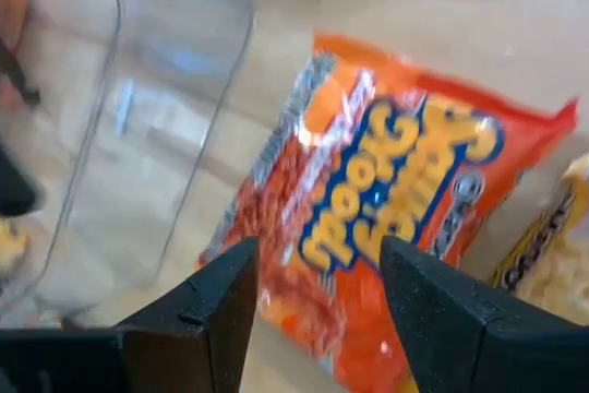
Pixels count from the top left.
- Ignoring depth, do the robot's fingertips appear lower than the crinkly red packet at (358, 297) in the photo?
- No.
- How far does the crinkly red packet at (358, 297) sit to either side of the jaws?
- 15 mm right, approximately.
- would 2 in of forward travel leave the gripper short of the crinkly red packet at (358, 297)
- no
